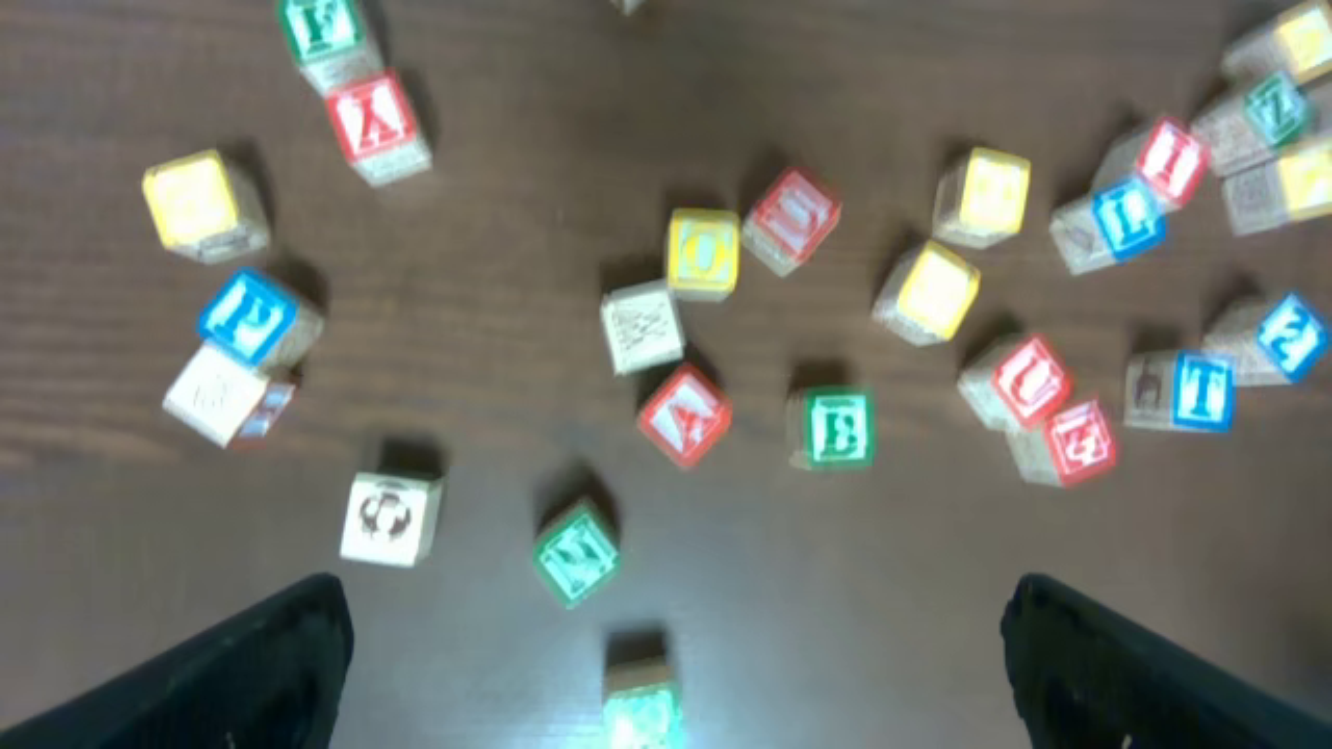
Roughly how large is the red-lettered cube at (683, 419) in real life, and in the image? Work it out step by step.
Real size ≈ 3.4 cm
Endpoints: (660, 446), (714, 385)
Size in the image = √((714 - 660)² + (446 - 385)²) = 81 px
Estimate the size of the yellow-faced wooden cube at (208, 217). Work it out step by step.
Real size ≈ 4.4 cm
Endpoints: (189, 156), (222, 261)
Size in the image = √((222 - 189)² + (261 - 156)²) = 110 px
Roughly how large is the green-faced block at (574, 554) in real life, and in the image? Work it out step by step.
Real size ≈ 3.3 cm
Endpoints: (543, 579), (609, 527)
Size in the image = √((609 - 543)² + (579 - 527)²) = 84 px
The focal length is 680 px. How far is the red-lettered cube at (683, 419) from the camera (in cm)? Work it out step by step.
Depth = focal length · real size / size in the image = 680 · 3.4 / 81 = 28.5 cm
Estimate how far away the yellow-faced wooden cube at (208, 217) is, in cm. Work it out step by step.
Depth = focal length · real size / size in the image = 680 · 4.4 / 110 = 27.2 cm
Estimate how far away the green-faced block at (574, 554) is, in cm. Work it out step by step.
Depth = focal length · real size / size in the image = 680 · 3.3 / 84 = 26.7 cm
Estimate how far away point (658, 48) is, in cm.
32.6
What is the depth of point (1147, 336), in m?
0.34
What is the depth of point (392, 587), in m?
0.30
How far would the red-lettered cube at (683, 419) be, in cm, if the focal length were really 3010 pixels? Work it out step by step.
Depth = focal length · real size / size in the image = 3010 · 3.4 / 81 = 126.3 cm
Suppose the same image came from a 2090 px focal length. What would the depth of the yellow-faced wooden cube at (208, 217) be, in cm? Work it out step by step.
Depth = focal length · real size / size in the image = 2090 · 4.4 / 110 = 83.6 cm
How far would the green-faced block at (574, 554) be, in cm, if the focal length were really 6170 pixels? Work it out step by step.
Depth = focal length · real size / size in the image = 6170 · 3.3 / 84 = 242.4 cm
